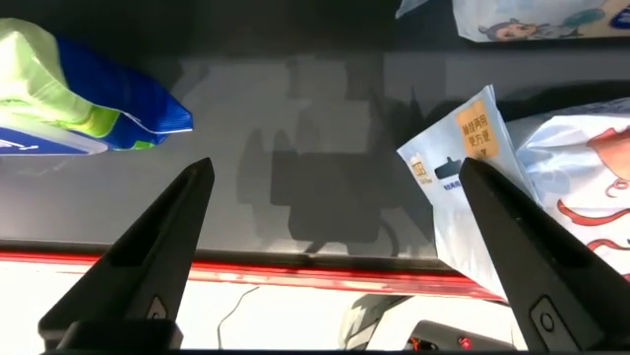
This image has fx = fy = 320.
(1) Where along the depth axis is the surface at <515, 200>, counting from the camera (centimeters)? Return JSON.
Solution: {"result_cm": 9.9}
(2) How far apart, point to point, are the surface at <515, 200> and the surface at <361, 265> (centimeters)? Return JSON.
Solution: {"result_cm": 11.8}
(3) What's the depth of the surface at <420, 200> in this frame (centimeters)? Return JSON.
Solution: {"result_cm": 20.0}
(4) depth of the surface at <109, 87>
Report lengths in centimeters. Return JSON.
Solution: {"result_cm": 16.1}
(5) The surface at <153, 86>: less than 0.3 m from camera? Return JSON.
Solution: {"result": true}
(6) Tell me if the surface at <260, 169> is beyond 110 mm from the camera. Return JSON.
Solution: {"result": true}
